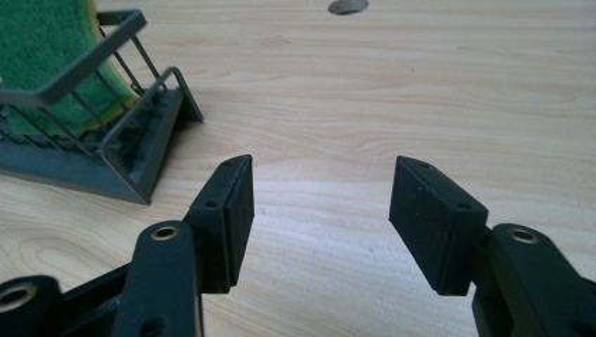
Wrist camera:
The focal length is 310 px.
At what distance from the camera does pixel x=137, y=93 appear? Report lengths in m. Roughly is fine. Around 0.25 meters
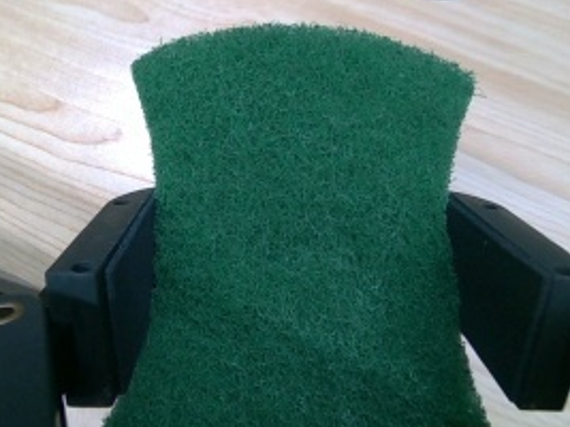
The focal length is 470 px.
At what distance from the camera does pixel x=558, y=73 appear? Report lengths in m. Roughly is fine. Around 0.21 meters
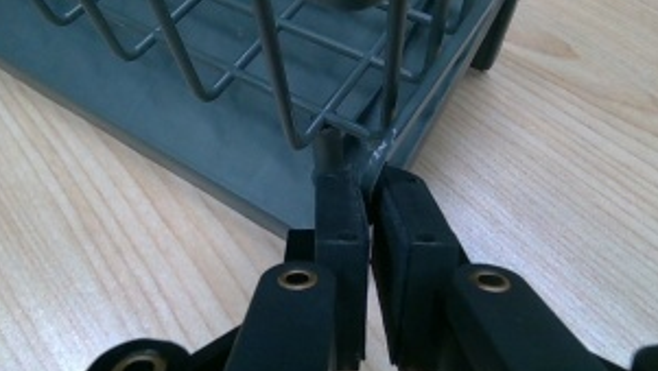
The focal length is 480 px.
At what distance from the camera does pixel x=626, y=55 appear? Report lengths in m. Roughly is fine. Around 0.17 meters
